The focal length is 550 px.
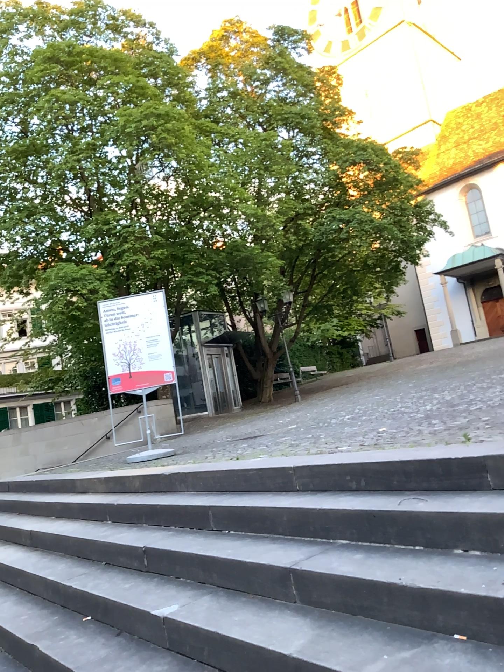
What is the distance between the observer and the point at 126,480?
15.0ft

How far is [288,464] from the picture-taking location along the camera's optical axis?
3240 millimetres

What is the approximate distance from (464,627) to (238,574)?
1.12 metres

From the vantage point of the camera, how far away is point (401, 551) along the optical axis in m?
2.14

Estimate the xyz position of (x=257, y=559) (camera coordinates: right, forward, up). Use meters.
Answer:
(0.03, 2.49, -1.04)

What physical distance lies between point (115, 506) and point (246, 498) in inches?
56.7

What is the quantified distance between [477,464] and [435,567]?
590 mm

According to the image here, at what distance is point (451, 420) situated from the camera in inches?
156

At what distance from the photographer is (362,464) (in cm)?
283

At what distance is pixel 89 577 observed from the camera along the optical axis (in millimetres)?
3328

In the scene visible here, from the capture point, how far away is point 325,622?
6.58ft

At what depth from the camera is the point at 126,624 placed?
270 centimetres

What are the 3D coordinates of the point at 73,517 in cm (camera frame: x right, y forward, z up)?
(-141, 441, -150)

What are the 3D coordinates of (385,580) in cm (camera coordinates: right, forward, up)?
(47, 190, -87)

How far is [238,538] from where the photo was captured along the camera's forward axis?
287cm
